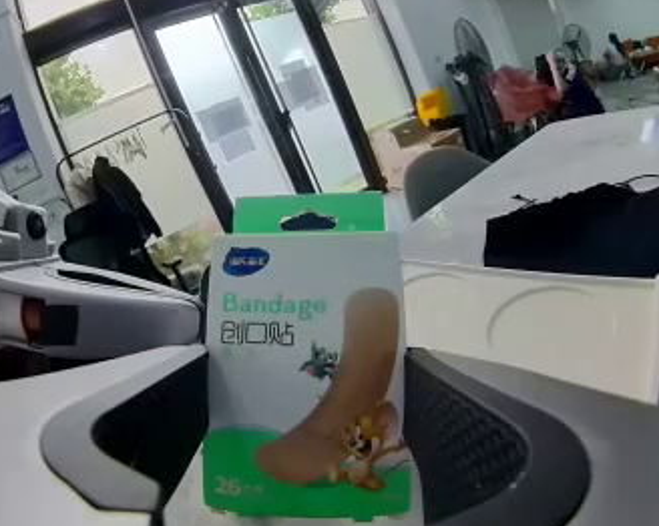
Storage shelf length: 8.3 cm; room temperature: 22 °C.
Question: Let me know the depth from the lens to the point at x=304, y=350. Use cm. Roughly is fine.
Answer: I'd estimate 9 centimetres.

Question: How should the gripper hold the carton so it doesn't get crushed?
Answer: Gently, by its sides

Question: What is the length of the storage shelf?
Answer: 8.3 cm

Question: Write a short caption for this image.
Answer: Gripper holding a bandage box

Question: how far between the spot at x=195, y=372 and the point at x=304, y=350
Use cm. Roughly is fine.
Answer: The distance is about 3 centimetres.

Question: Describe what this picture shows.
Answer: A robot gripper holds a green and white box of bandages in a room with glass doors, a white table and chairs.

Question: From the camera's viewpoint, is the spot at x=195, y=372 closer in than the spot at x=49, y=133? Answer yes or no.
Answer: yes

